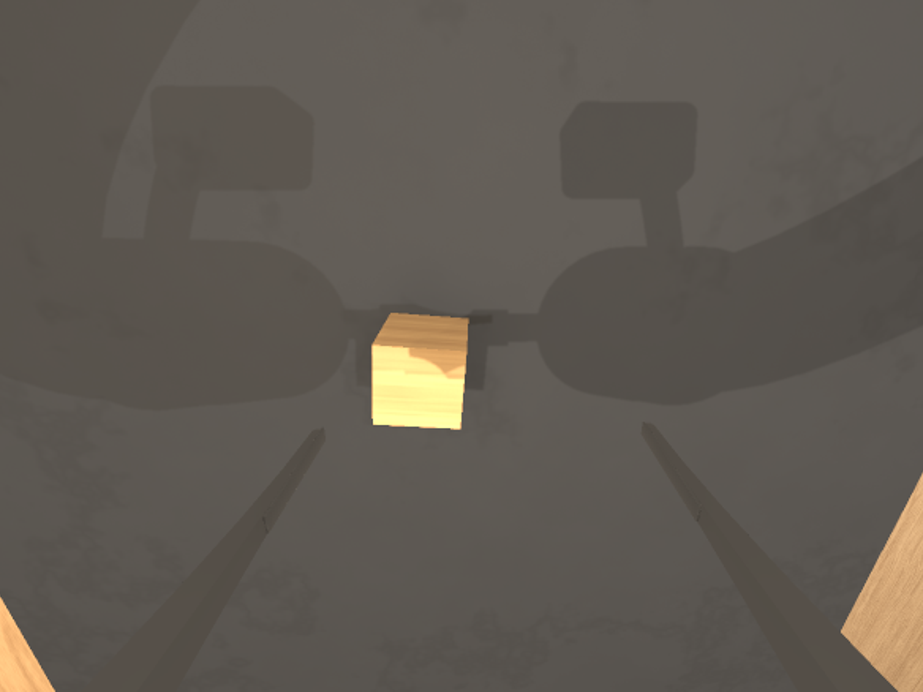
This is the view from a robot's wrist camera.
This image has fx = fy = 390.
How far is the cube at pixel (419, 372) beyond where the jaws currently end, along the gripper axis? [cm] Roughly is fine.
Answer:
6 cm forward.
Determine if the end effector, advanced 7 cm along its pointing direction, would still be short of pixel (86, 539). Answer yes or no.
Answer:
Yes.
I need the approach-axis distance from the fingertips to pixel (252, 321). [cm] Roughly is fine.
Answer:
Close to 10 cm.
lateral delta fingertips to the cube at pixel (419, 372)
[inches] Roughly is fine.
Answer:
Maybe 1 in to the left.
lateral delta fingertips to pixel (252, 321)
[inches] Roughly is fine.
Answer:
Probably 5 in to the left.
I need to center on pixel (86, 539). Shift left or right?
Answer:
Going by the photo, left.
